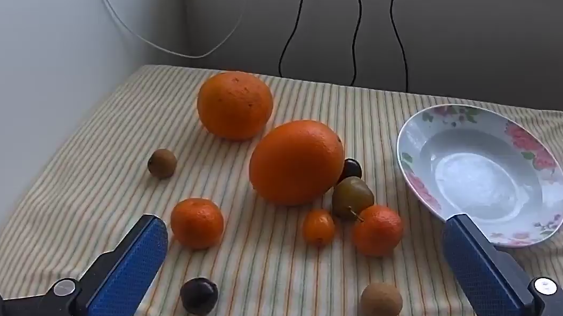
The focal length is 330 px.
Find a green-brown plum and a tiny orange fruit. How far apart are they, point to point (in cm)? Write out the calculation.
Green-brown plum: at (352, 197), depth: about 24.2 cm
Tiny orange fruit: at (318, 226), depth: about 22.6 cm
Difference in the image plane: about 3.1 cm
Depth difference = 24.2 - 22.6 = 1.6 cm
Distance = sqrt(difference in the image plane^2 + depth difference^2) = sqrt(3.1^2 + 1.6^2) = 3.5 cm
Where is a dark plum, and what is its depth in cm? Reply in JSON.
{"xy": [198, 296], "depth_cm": 17.5}
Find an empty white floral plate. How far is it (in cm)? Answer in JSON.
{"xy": [424, 136], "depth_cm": 30.3}
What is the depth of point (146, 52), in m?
0.453
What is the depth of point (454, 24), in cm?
49.6
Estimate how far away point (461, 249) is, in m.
0.086
